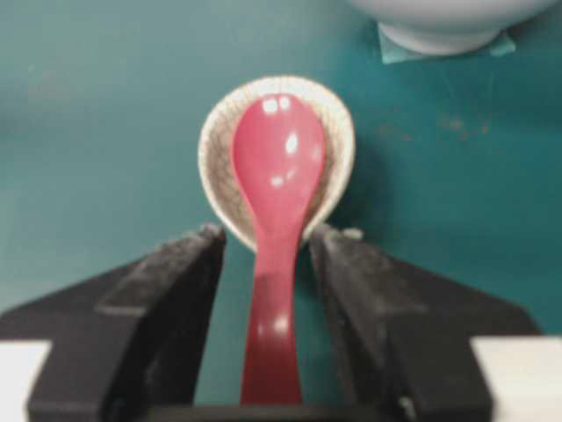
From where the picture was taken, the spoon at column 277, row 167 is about 0.230 m away.
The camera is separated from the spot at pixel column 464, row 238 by 0.225 m.
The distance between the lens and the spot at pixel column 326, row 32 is 0.315 m.
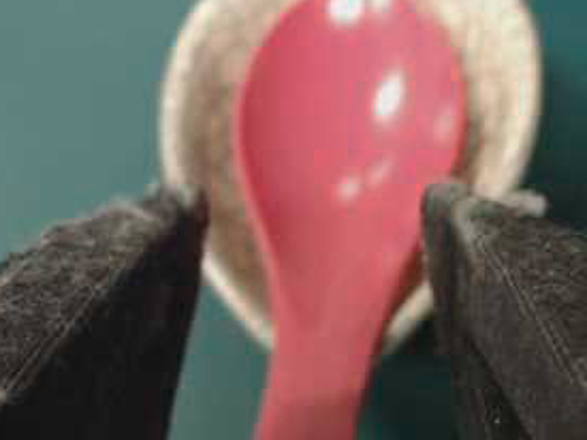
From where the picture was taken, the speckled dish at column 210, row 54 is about 0.240 m away.
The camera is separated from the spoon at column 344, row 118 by 0.230 m.
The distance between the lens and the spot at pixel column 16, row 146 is 0.266 m.
